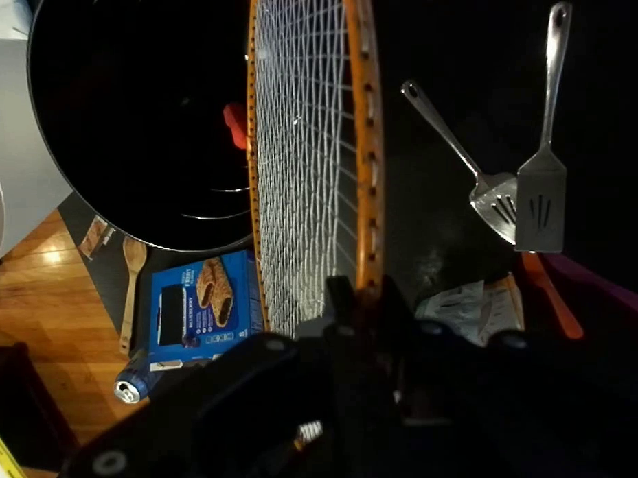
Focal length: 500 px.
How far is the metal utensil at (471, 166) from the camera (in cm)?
65.2
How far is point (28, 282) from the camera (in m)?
2.443
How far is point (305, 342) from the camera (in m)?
0.130
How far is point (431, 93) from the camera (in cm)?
63.2
